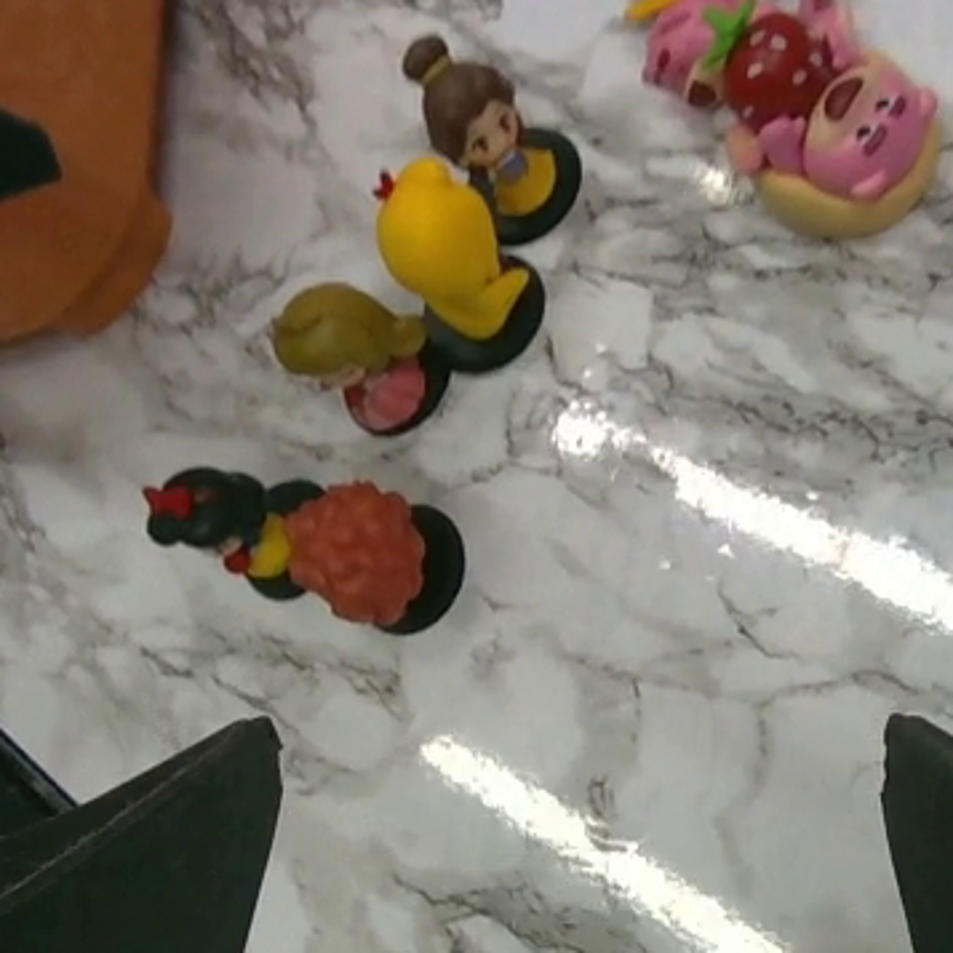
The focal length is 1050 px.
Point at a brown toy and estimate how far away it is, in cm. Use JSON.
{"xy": [524, 166], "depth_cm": 35.4}
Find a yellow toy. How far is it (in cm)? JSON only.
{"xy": [436, 233], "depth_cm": 32.2}
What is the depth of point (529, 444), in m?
0.36
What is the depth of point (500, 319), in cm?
35.8
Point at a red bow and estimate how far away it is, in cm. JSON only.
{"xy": [174, 500], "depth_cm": 34.3}
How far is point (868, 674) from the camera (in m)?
0.30
